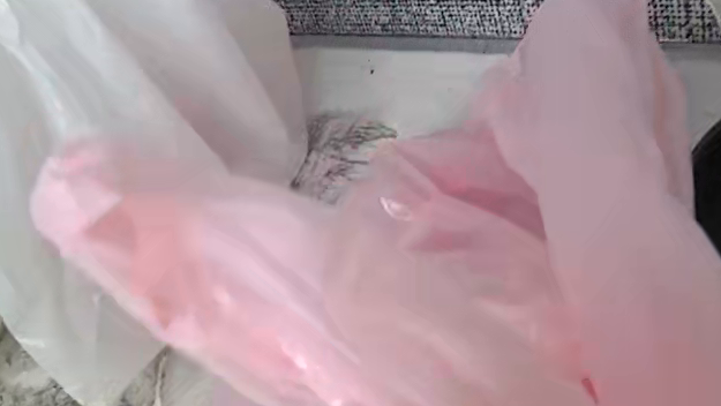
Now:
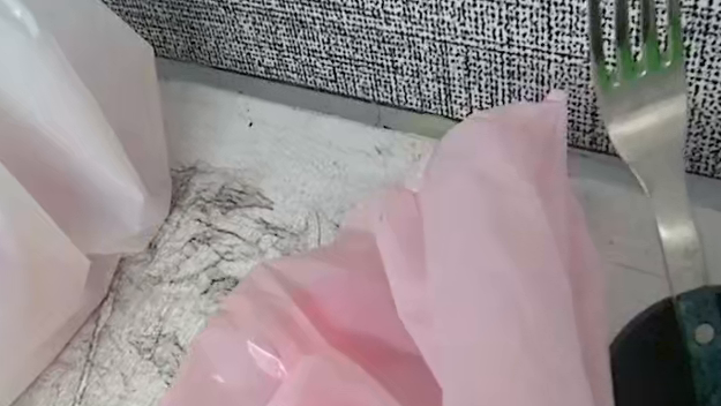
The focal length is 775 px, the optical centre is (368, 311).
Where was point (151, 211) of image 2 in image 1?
[293, 151]
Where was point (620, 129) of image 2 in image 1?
out of view
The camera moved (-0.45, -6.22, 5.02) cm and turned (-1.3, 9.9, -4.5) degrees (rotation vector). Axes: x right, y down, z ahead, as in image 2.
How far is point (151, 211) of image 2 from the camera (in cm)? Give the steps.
In image 1: (293, 151)
Lens distortion: small, but non-square pixels can throw off triangulation
Depth ~ 42.9 cm
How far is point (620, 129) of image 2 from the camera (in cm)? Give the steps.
In image 1: out of view, so can't triangulate
Depth ~ 21.4 cm
